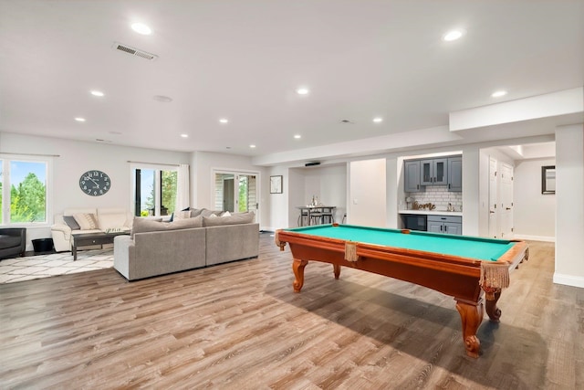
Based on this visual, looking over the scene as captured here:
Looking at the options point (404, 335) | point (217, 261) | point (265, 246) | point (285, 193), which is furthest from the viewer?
point (285, 193)

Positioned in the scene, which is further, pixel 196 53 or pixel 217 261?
pixel 217 261

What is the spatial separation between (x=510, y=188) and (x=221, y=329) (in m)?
8.69

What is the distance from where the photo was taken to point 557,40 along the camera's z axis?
7.55ft

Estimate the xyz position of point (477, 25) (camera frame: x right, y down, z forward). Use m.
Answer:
(1.41, -1.29, 2.12)

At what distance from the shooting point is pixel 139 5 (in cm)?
191

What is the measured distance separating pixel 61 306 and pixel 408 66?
15.1 feet

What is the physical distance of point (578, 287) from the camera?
391 centimetres

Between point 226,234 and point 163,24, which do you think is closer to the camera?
point 163,24

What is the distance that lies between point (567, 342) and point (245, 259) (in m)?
4.47

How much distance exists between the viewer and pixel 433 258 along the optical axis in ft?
7.32

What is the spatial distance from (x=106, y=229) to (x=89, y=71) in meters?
4.62

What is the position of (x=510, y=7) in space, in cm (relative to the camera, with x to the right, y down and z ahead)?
(151, -129, 192)

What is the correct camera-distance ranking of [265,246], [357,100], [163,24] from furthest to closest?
[265,246] → [357,100] → [163,24]

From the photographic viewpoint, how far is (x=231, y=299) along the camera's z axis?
340 cm

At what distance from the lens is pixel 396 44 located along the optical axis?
7.89 ft

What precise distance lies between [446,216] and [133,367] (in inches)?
242

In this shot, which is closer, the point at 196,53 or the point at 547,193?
the point at 196,53

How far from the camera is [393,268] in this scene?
2678mm

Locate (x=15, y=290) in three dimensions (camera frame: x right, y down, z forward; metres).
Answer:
(-3.67, 1.27, 3.68)

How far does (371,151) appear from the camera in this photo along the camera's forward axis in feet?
20.7

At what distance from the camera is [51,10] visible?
1964mm

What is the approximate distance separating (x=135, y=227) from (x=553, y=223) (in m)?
10.1
